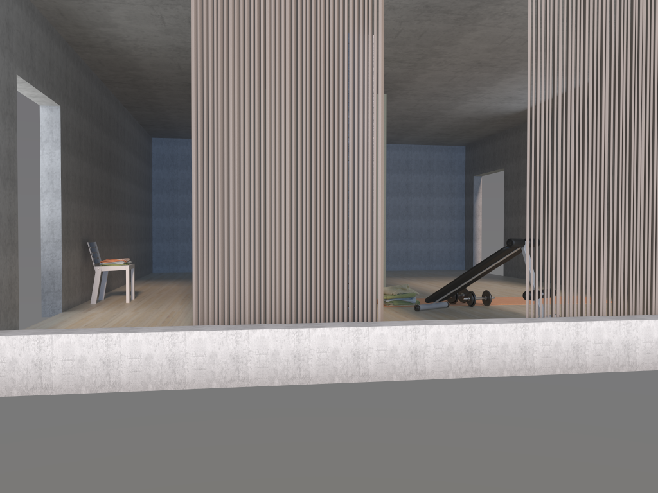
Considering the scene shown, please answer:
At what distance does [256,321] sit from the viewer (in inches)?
130

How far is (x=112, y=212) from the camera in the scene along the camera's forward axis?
26.3 ft

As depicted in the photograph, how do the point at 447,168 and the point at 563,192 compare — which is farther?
the point at 447,168

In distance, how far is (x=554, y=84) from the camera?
3.57 metres

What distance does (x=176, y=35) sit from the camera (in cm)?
568

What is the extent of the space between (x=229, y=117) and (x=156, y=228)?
8926 mm

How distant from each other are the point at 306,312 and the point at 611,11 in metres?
2.73

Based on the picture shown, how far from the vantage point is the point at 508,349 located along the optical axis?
3326 mm

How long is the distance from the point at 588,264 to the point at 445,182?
30.2 ft

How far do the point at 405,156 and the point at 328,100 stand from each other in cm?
937

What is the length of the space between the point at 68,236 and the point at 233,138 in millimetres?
3449

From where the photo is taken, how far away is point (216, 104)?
325 centimetres

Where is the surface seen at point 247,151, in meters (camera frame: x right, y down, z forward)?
(-0.47, -0.55, 3.27)

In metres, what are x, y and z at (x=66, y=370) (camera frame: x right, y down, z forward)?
(-1.36, 0.64, 2.94)

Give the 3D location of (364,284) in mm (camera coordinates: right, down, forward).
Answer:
(213, 228, 3398)

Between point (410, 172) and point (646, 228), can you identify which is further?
point (410, 172)

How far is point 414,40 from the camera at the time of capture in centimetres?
581

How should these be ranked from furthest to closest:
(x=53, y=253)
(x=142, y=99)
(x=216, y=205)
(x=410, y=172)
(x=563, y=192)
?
(x=410, y=172), (x=142, y=99), (x=53, y=253), (x=563, y=192), (x=216, y=205)

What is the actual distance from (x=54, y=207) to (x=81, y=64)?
183 cm

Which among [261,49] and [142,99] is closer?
[261,49]

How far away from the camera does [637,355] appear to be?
11.3 feet

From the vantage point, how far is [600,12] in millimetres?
3597

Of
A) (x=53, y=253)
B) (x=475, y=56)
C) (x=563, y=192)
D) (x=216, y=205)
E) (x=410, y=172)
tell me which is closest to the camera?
(x=216, y=205)
